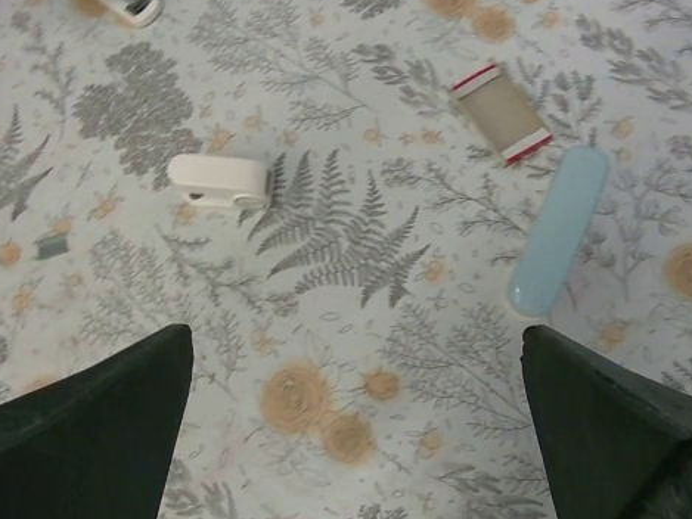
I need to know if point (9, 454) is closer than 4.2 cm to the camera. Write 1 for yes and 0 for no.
0

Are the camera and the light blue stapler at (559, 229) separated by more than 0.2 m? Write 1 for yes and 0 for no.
1

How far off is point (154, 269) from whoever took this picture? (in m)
0.404 m.

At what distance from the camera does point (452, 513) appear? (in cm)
33.7 cm.

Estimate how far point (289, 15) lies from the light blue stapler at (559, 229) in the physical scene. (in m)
0.264 m.

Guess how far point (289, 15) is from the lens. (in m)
0.446 m.

